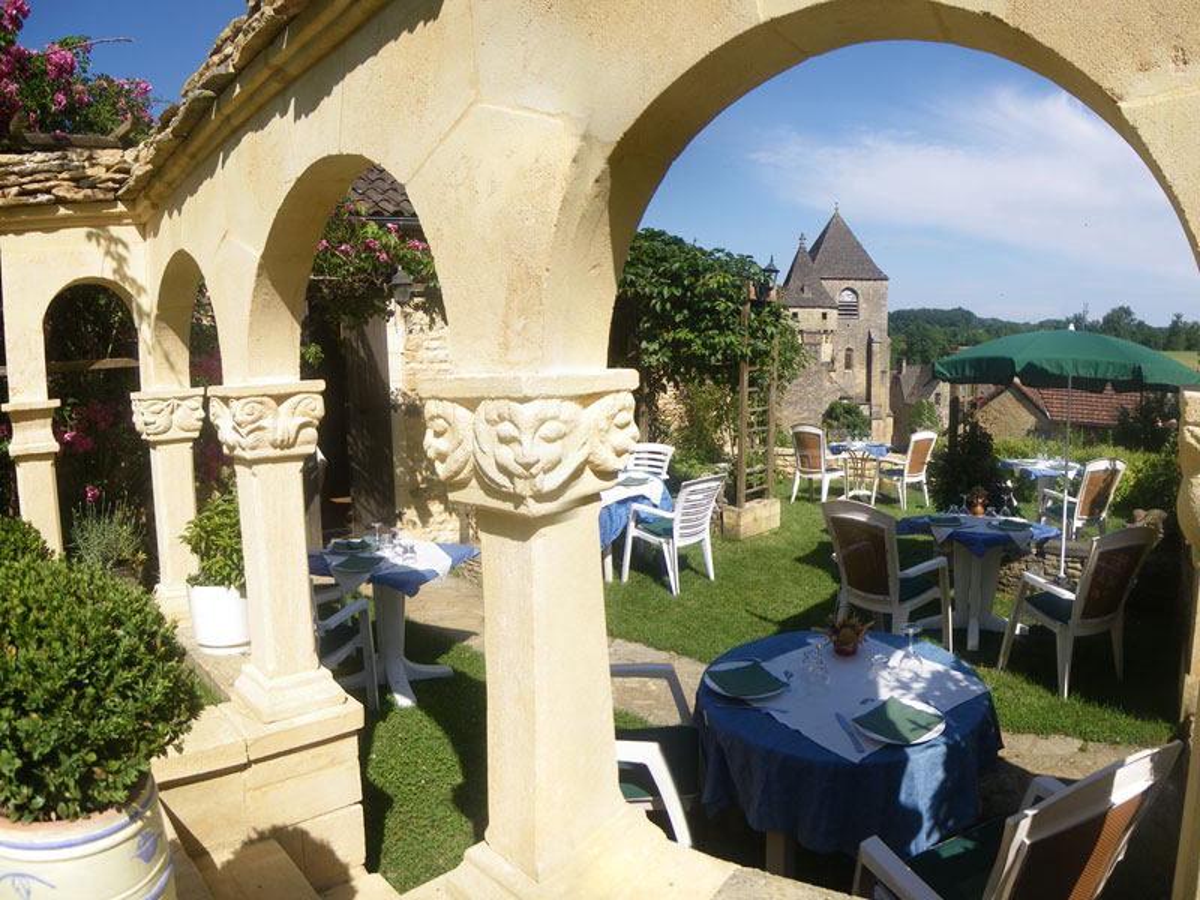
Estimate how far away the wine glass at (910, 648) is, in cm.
361.5
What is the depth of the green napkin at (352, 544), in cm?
558.2
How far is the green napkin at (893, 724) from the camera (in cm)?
300.0
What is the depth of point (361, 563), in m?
5.11
